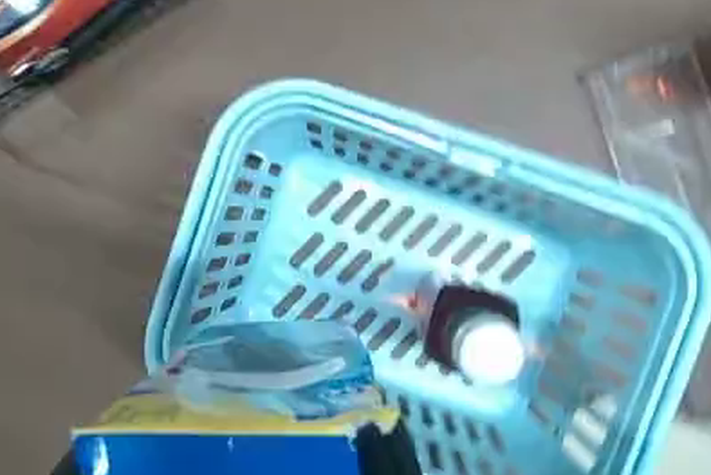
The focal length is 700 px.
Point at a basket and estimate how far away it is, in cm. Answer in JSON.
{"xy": [331, 194], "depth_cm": 60.4}
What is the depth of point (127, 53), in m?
0.62
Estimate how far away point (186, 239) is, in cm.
43.8
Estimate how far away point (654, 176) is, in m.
0.58
